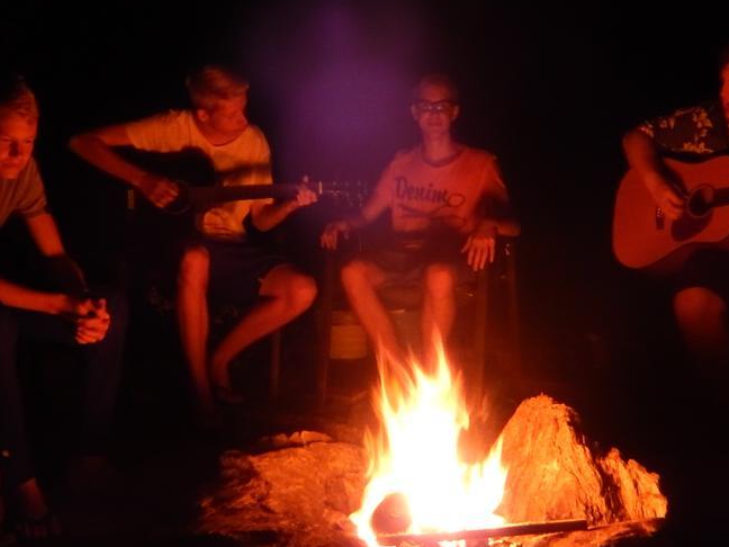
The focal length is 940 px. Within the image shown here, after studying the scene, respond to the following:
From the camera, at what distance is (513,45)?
7849 mm

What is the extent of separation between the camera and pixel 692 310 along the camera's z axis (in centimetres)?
459

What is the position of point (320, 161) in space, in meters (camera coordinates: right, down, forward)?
(-0.35, -0.89, 7.47)

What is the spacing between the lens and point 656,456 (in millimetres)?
4473

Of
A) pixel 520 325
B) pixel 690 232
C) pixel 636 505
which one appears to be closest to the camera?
pixel 636 505

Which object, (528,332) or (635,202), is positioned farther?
(528,332)

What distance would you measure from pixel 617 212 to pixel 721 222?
0.84 meters

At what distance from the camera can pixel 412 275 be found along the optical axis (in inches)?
200

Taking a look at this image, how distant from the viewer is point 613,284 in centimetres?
699

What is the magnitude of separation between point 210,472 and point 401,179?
6.54 ft

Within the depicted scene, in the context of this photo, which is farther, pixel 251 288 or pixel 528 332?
pixel 528 332

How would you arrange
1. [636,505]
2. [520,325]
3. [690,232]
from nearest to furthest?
[636,505], [690,232], [520,325]

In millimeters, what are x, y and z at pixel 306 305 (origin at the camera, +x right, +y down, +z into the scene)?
(-310, 172, 5074)

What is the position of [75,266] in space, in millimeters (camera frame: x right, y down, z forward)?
(-1356, -35, 4480)

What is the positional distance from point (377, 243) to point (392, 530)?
2100mm

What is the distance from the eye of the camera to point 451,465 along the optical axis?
13.5ft

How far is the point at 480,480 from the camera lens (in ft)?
13.3

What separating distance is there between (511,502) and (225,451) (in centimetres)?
125

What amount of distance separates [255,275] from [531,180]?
3.47 meters

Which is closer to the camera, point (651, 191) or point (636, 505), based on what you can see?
point (636, 505)

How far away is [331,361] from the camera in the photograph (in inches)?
218

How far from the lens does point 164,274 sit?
5.11 metres

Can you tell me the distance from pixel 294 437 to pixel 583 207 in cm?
451
